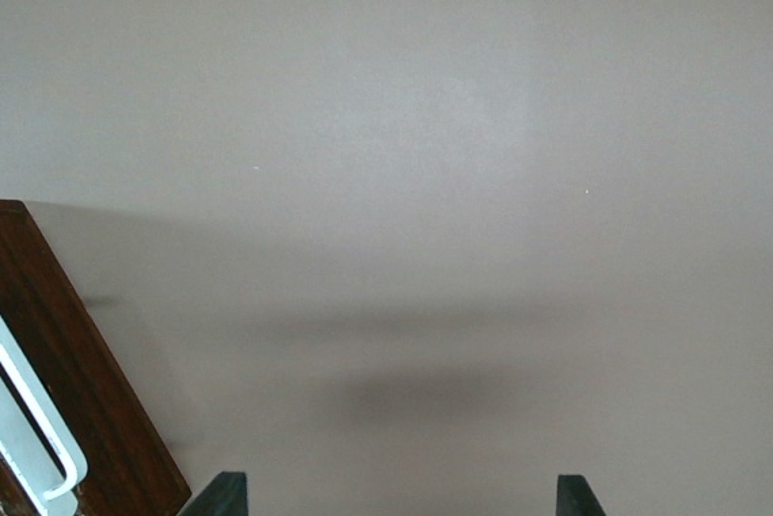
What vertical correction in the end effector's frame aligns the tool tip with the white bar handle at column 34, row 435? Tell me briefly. It's 9.9 cm down in the gripper's frame.
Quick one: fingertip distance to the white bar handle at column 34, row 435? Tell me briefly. Distance is 38.5 cm.
